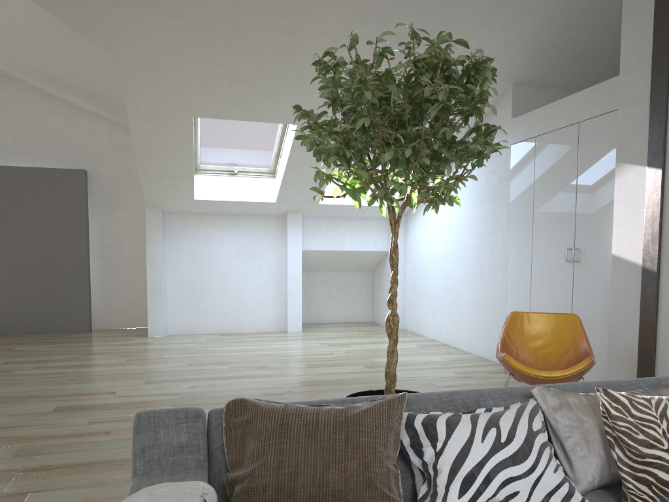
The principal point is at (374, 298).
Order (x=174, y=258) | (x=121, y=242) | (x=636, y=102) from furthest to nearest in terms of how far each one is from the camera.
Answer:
1. (x=121, y=242)
2. (x=174, y=258)
3. (x=636, y=102)

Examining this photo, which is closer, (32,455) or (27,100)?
(32,455)

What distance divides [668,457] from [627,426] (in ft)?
0.44

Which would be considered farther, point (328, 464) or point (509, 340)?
point (509, 340)

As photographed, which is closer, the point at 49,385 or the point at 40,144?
the point at 49,385

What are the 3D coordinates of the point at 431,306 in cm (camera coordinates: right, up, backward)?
(76, -10, -779)

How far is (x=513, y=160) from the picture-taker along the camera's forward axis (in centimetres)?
580

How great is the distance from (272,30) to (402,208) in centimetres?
324

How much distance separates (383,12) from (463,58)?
3106 millimetres

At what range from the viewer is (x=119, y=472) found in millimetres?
3033

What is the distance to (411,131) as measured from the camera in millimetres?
2109

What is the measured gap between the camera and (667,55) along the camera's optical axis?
3684 millimetres

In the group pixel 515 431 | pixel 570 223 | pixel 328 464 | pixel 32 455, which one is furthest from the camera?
pixel 570 223

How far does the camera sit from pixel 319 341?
7.48 metres

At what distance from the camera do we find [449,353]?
22.0 feet

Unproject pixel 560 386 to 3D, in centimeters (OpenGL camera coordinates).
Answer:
(68, -32, -211)

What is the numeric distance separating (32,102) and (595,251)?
761cm

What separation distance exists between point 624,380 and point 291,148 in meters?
5.14

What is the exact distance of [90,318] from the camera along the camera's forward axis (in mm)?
8170

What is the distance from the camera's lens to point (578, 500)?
5.56 feet

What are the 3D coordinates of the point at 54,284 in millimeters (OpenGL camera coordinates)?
(-4375, 207, -7925)

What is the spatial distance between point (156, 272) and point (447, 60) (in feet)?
21.0

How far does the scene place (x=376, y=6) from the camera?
4.63 m
